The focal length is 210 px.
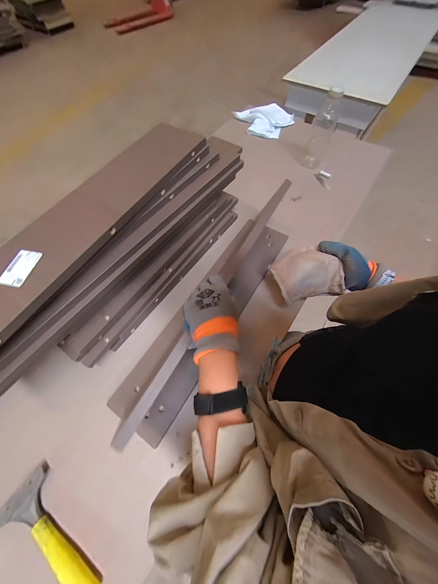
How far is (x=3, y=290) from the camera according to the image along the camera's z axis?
1.054 ft

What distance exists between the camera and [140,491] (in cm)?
41.2

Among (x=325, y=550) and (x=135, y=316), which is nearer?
(x=325, y=550)

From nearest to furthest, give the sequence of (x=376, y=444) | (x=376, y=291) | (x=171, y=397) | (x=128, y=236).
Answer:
(x=376, y=444), (x=376, y=291), (x=128, y=236), (x=171, y=397)

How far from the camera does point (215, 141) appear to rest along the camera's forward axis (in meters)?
0.771

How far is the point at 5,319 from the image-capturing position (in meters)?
0.304

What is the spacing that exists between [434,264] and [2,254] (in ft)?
8.037

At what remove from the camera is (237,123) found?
90.2cm

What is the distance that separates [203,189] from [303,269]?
0.301 m

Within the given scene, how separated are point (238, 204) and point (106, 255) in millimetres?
461

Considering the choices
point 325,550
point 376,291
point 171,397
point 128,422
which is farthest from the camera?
point 171,397

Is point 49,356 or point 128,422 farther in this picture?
point 49,356

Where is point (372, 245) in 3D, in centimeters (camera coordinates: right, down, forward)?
(132.2, -41.8, 177.6)

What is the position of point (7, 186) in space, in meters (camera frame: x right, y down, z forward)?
(-1.849, -0.948, 1.834)

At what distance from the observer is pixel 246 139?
2.805ft

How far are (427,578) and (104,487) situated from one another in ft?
1.640

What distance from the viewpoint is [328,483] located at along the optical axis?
155 mm

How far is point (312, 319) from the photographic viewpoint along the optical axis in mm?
1210

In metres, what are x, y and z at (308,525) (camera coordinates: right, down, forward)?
(0.058, 0.147, 0.147)

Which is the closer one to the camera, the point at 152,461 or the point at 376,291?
the point at 376,291

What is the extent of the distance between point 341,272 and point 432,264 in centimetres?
188.8

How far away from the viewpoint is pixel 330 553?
135mm

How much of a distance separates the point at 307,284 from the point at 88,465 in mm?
573
